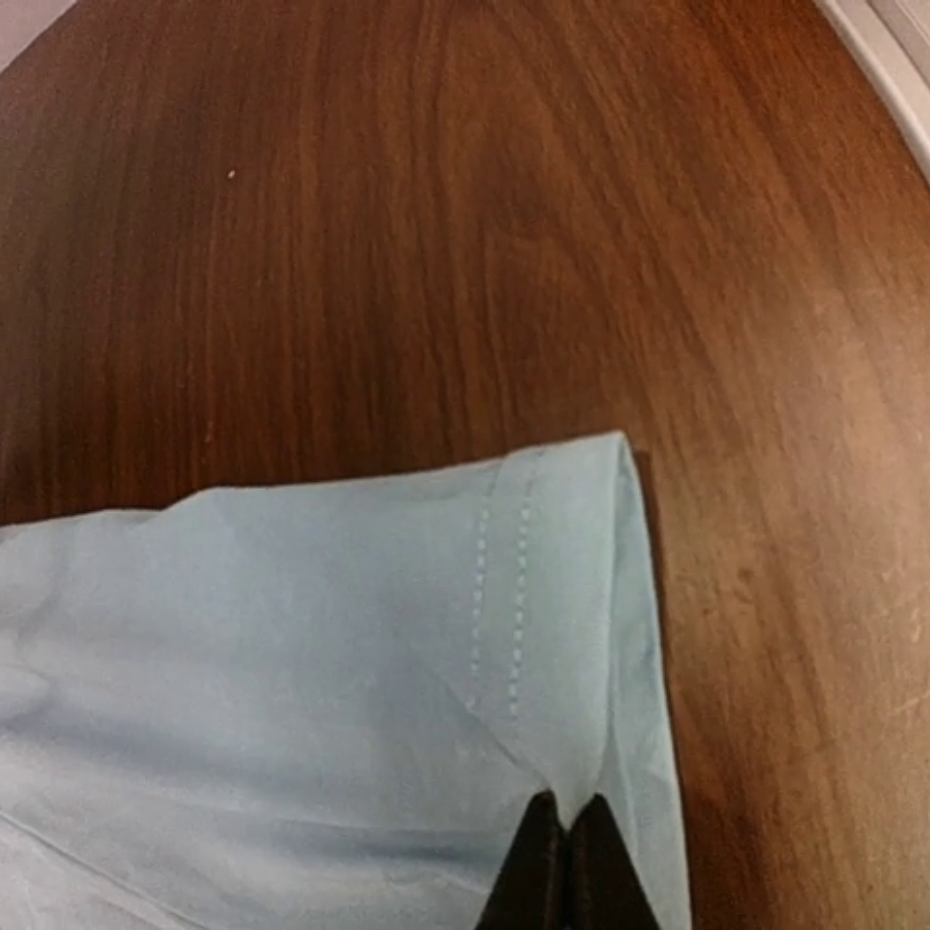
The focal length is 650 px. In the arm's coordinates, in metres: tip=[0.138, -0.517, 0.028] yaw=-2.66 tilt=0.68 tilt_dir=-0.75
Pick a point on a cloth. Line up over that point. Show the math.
Cloth: at (266, 706)
Where the gripper would land: (592, 794)
Offset right in the image ~ -0.070 m
Offset up in the image ~ 0.012 m
Image right, in the arm's axes = (cos(yaw), sin(yaw)) = (cos(-2.66), sin(-2.66)) = (-0.886, -0.463)
Image up, in the arm's axes = (-sin(yaw), cos(yaw)) = (0.463, -0.886)
Move = offset right * image right + offset up * image up = -0.070 * (-0.886, -0.463) + 0.012 * (0.463, -0.886) = (0.068, 0.022) m
New position = tip + move = (0.138, -0.517) + (0.068, 0.022) = (0.206, -0.495) m
Length of the move = sqrt(0.068**2 + 0.022**2) = 0.071 m
Lined up before the move (within 0.02 m)? 0.071 >= 0.02, so no
